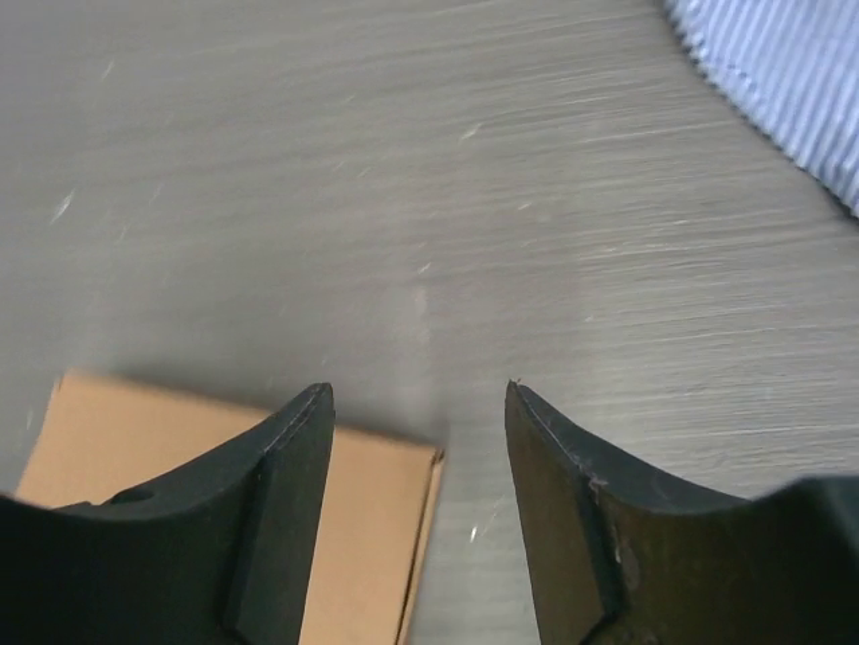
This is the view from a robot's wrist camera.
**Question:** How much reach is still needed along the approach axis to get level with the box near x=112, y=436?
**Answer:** ~8.1 centimeters.

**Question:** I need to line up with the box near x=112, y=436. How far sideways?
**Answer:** 19.8 centimeters to the left.

